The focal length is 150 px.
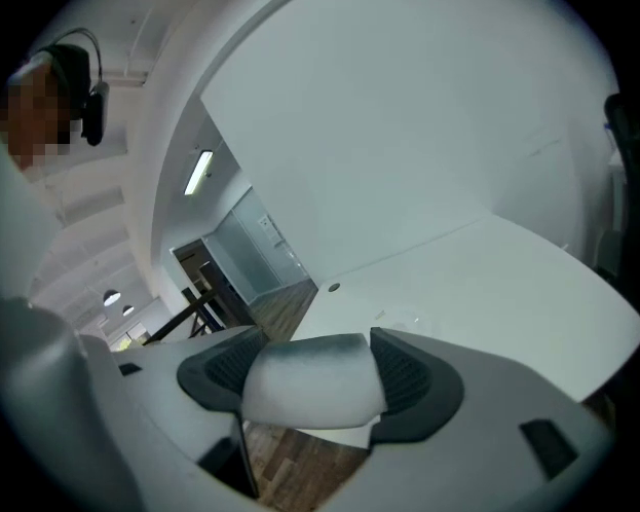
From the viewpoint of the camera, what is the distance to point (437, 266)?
40.7 centimetres

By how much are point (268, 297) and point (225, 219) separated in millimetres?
2648

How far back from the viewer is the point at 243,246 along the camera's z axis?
13.924 feet

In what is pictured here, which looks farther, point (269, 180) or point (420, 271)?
point (269, 180)

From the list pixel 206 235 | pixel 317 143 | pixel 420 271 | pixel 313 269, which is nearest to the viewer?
pixel 420 271

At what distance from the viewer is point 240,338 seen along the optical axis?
0.235 ft

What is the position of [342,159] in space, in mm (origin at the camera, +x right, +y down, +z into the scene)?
(88, -371, 536)

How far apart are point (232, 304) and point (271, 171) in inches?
62.40

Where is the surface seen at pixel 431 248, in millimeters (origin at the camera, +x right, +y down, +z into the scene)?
(413, -27, 500)

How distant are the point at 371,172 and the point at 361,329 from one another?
1.754ft

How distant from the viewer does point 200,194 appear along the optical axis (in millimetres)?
3638

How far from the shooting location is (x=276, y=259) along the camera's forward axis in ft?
13.177

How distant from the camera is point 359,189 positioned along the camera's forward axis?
1.863 ft

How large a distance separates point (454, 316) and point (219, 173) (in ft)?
15.073

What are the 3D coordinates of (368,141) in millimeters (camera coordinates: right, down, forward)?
(178, -419, 475)

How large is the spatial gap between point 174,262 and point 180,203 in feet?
5.574

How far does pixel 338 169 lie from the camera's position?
558mm

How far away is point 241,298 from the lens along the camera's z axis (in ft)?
16.015

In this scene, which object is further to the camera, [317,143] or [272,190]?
[272,190]

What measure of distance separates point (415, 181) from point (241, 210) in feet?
13.383

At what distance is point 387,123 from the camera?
1.391 feet

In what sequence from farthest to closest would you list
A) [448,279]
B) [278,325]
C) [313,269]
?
1. [278,325]
2. [313,269]
3. [448,279]

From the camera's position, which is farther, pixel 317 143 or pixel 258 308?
pixel 258 308
